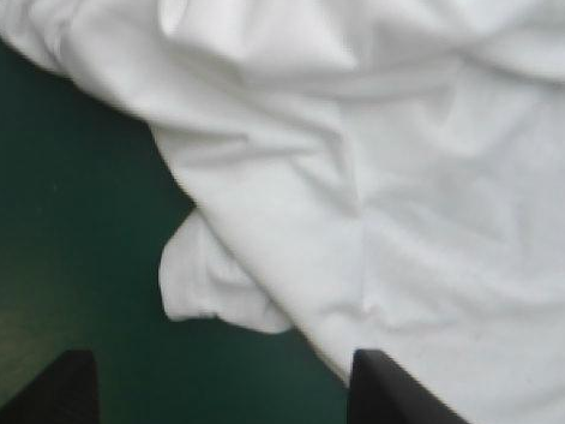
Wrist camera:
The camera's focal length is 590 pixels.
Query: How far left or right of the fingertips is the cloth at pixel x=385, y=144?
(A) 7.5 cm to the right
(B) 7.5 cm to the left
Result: A
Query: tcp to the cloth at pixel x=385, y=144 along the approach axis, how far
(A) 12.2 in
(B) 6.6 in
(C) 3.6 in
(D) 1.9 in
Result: B
